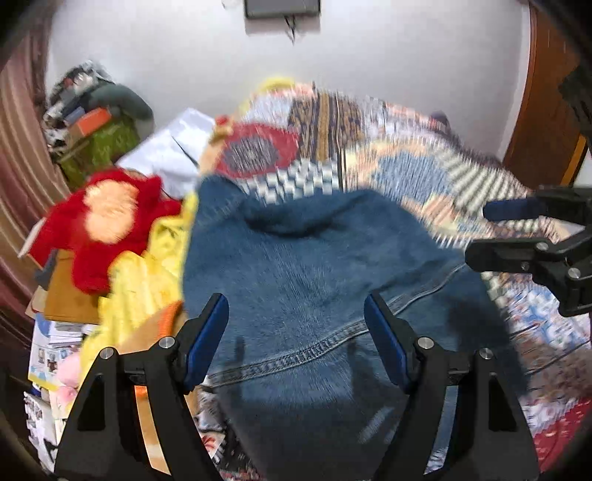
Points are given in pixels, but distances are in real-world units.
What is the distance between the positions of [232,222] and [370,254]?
0.420ft

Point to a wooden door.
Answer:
(544,104)

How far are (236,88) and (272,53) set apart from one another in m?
0.317

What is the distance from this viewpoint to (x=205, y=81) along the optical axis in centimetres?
106.3

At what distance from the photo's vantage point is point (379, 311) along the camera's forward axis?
0.299 feet

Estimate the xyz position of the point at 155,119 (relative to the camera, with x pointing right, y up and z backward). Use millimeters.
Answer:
(-956, 812, -1172)

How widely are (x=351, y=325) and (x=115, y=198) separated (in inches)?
18.09

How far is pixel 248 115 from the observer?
1.623 ft

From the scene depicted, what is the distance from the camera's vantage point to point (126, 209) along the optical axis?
347 millimetres

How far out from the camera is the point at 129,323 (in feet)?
0.565

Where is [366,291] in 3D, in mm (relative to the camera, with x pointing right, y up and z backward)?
(55, -41, -169)

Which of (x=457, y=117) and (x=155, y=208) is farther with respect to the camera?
(x=457, y=117)

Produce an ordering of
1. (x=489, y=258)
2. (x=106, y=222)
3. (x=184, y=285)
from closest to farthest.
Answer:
(x=489, y=258), (x=184, y=285), (x=106, y=222)

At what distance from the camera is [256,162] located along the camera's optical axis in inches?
17.12

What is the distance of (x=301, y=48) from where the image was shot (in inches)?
38.43

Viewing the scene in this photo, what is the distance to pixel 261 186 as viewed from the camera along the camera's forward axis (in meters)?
0.335

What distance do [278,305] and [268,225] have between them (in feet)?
0.241

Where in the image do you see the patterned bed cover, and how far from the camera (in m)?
[407, 167], 0.331 m

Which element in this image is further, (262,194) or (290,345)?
(262,194)

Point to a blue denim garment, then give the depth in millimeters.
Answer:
(315, 278), 184 millimeters

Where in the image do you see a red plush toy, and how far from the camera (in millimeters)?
(107, 222), 309 millimeters
